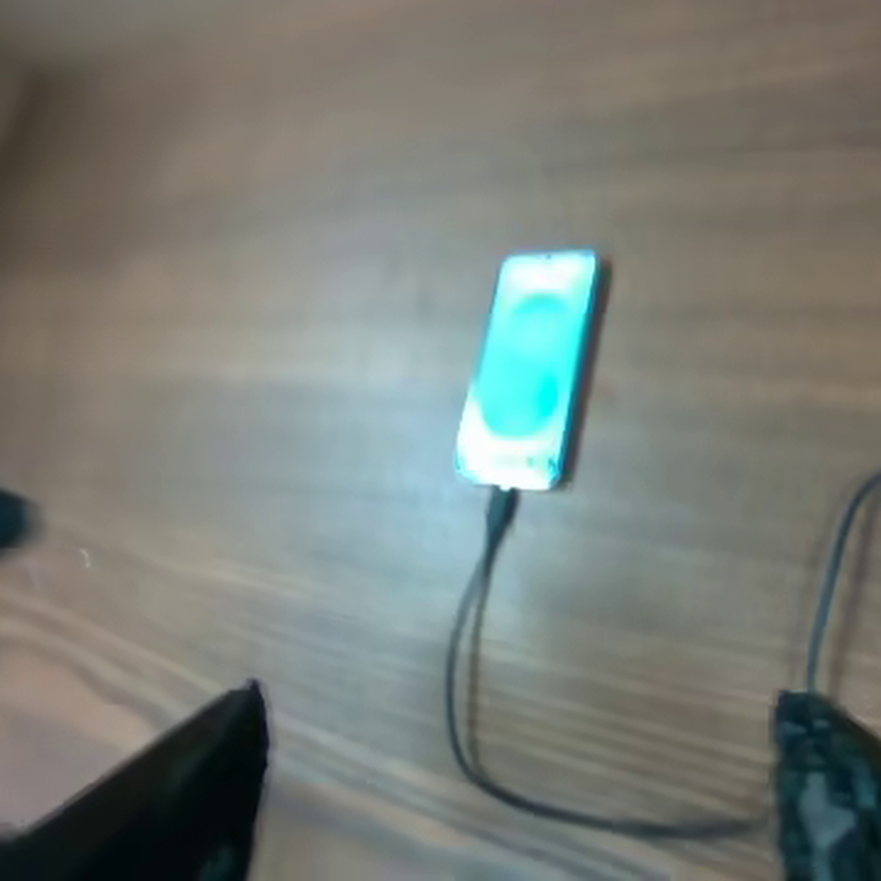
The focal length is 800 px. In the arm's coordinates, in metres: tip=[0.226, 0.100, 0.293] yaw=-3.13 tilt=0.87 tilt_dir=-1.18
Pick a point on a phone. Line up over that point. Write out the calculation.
Phone: pixel (524, 392)
Spot straight below the gripper: (803, 737)
Offset right in the picture ~ -0.136 m
Offset up in the picture ~ 0.191 m
Picture right, in the arm's axes = (cos(yaw), sin(yaw)) = (cos(-3.13), sin(-3.13)) = (-1.000, -0.012)
Picture up, in the arm's axes = (-sin(yaw), cos(yaw)) = (0.012, -1.000)
Move = offset right * picture right + offset up * picture up = -0.136 * (-1.000, -0.012) + 0.191 * (0.012, -1.000) = (0.138, -0.189) m
Target = tip + move = (0.226, 0.100) + (0.138, -0.189) = (0.364, -0.089) m
Length of the move = sqrt(0.138**2 + (-0.189)**2) = 0.234 m
Lined up before the move (within 0.02 m)? 0.234 >= 0.02, so no
